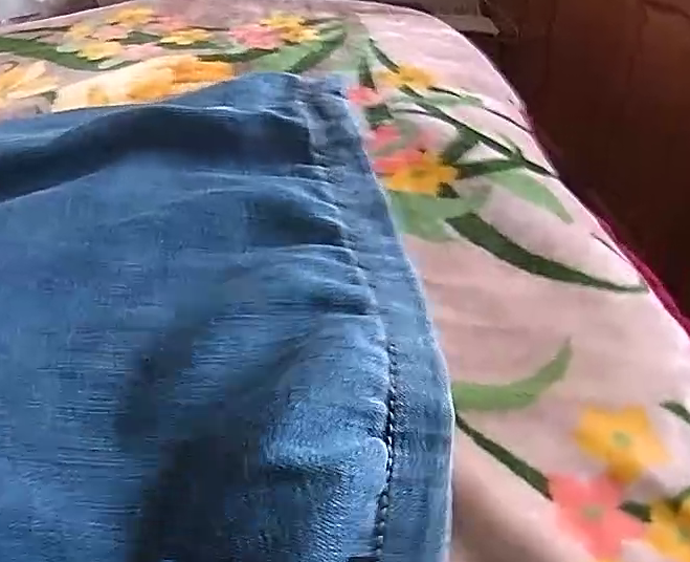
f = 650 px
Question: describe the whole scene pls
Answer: Wrinkled blue denim fills the left side of the view, with a stitched hem running along its right edge. It rests on a pale pink cover patterned with yellow and coral flowers and green leaves. The area beyond the cover at the upper right is dark reddish-brown.

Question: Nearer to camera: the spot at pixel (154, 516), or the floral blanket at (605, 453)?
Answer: The spot at pixel (154, 516)

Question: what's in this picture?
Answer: A piece of blue denim with a stitched edge is lying on a pale pink cover printed with flowers and leaves.

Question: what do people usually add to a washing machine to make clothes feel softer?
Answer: Fabric softener

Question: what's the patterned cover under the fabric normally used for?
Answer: Covering a bed

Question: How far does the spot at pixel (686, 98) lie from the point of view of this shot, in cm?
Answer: 106.6 cm

